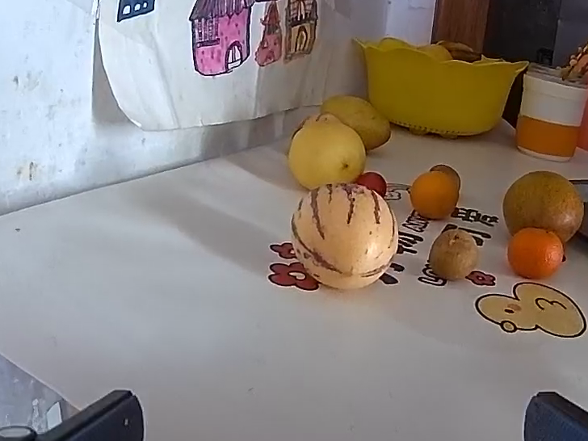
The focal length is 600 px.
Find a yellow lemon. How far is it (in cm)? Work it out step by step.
Pixel: (327, 153)
Edges: (286, 157), (362, 141)
Size in the image = sqrt((362 - 286)**2 + (157 - 141)**2) = 78 px
Real size ~ 5.7 cm
Depth = focal length * real size / size in the image = 600 * 5.7 / 78 = 43.8 cm
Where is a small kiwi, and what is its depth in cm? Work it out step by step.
Pixel: (452, 254)
Edges: (445, 279), (464, 229)
Size in the image = sqrt((464 - 445)**2 + (279 - 229)**2) = 53 px
Real size ~ 2.9 cm
Depth = focal length * real size / size in the image = 600 * 2.9 / 53 = 32.8 cm
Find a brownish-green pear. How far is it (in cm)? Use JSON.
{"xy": [543, 205], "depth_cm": 36.6}
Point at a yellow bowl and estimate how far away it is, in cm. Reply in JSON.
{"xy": [438, 86], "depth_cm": 65.6}
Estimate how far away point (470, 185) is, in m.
0.535
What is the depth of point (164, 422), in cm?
18.6
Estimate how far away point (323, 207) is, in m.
0.289
